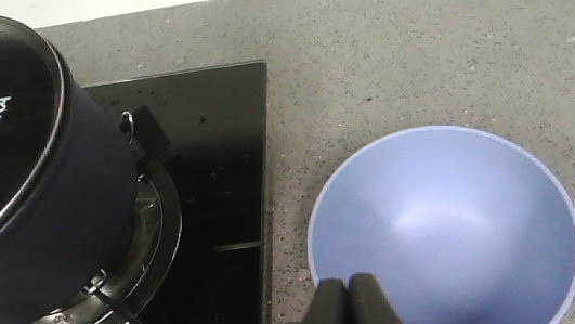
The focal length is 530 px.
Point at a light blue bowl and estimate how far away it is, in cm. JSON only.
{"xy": [462, 225], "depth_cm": 36.8}
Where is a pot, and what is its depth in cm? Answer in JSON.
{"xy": [68, 166], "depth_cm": 27.3}
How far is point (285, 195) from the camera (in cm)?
41.4
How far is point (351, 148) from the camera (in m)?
0.430
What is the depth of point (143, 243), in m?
0.390
